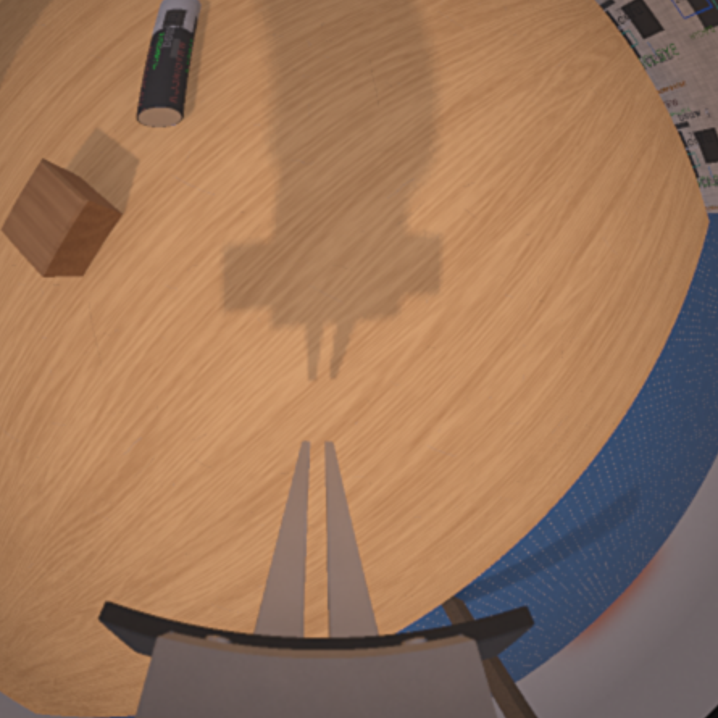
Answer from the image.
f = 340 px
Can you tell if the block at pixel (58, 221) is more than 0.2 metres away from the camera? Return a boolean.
False
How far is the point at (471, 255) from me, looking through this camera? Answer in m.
The depth is 0.152 metres.
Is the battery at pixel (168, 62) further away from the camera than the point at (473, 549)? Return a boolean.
False
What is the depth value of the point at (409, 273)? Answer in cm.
Roughly 14.7 centimetres from the viewpoint.
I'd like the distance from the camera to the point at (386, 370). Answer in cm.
Roughly 15.5 centimetres.
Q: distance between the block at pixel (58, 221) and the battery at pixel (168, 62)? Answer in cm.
Roughly 7.9 centimetres.
